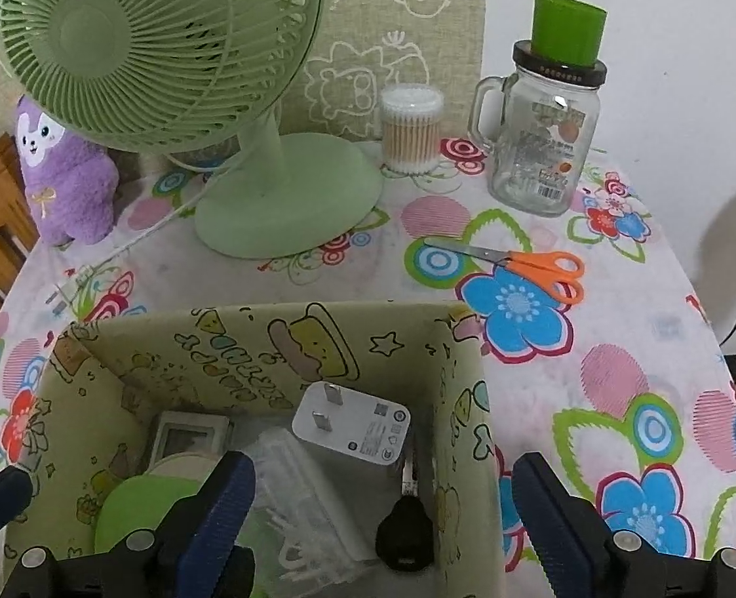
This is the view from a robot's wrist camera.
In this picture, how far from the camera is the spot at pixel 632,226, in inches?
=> 12.5 inches.
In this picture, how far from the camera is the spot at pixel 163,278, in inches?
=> 12.4 inches.
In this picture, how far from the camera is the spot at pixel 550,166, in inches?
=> 11.2 inches.
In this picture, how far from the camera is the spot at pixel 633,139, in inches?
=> 15.9 inches.
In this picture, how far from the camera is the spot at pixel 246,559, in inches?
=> 3.7 inches.
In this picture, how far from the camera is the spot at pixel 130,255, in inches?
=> 13.4 inches.
